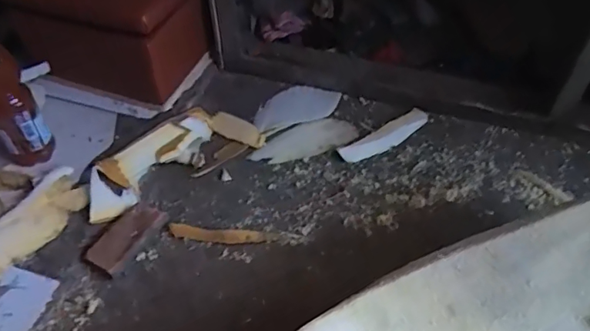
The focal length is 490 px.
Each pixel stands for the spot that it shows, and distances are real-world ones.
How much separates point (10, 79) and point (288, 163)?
40.1 cm

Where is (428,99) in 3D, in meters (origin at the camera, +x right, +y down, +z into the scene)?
(0.237, -0.117, 0.877)

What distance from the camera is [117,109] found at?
840 mm

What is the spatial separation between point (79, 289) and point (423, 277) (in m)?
0.433

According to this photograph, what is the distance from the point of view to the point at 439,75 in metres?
0.869

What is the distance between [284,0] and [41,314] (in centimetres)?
67.0

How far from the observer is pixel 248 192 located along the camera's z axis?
0.751m

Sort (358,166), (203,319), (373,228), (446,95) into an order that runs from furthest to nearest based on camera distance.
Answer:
(446,95) → (358,166) → (373,228) → (203,319)

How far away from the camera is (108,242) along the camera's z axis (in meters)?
0.671

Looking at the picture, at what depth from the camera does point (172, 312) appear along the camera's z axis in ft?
2.074

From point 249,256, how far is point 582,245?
0.400 meters

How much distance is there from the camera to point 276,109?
85.7cm

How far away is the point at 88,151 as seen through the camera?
0.794m

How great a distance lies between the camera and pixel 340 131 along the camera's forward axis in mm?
832

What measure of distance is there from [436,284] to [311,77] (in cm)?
51.3

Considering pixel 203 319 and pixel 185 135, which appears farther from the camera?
pixel 185 135

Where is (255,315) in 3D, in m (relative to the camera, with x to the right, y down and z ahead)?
(-0.050, 0.187, 0.619)

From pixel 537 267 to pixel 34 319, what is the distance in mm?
586

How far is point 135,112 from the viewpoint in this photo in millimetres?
843

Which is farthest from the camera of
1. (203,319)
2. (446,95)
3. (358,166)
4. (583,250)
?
(446,95)

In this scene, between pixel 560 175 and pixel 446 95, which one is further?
pixel 446 95

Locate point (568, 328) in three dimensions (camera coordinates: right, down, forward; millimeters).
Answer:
(267, 159, 482)

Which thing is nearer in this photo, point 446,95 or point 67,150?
point 67,150
